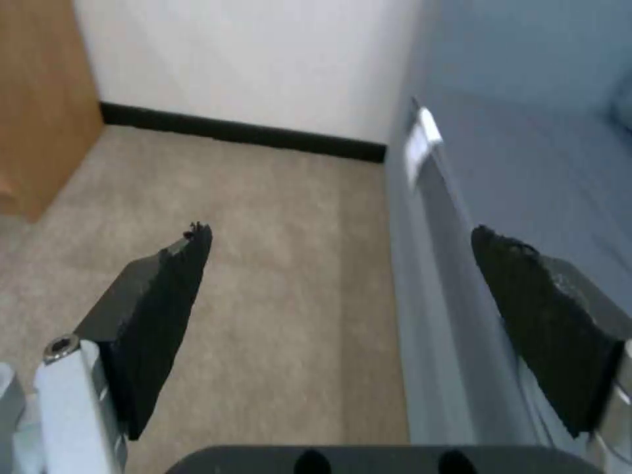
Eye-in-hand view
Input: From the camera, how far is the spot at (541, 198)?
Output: Depth: 0.443 metres.
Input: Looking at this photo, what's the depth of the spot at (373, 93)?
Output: The spot at (373, 93) sits about 0.874 metres away.
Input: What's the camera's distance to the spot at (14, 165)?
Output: I'd say 0.646 metres.
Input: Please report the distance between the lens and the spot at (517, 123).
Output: Maybe 0.570 metres.
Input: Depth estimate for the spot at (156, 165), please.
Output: That's 0.858 metres.
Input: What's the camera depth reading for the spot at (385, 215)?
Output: It's about 0.870 metres away.
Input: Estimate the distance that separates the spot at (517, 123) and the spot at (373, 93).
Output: It's about 0.394 metres.
